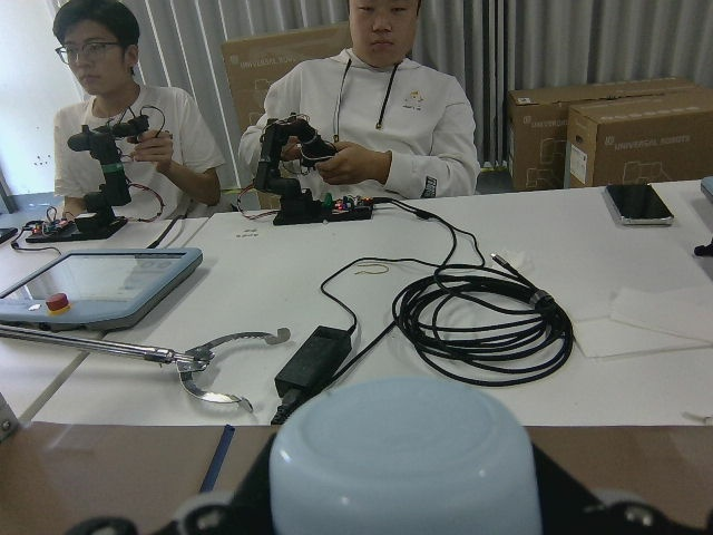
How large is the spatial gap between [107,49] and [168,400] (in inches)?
41.29

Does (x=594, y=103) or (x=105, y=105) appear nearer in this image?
(x=105, y=105)

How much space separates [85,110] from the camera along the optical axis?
1.397 metres

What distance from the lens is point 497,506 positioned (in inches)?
4.11

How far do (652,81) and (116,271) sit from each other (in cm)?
297.3

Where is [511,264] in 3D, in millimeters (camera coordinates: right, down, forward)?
(232, -4, 785)

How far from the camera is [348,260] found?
0.870 meters

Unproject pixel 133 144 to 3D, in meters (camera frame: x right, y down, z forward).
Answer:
(-0.533, -0.291, 1.224)

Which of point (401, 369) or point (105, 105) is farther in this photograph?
point (105, 105)

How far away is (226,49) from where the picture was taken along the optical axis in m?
2.605

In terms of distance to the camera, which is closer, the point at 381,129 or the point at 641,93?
the point at 381,129

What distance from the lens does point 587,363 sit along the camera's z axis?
22.97 inches

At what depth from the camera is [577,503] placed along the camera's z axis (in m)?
0.112

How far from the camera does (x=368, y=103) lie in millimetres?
1302

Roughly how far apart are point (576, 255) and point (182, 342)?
0.594m

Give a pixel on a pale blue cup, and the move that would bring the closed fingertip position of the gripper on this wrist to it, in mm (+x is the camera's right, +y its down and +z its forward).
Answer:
(407, 457), offset (-2, -17, -50)

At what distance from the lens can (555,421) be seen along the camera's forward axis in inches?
20.36

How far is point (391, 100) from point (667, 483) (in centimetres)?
110.5
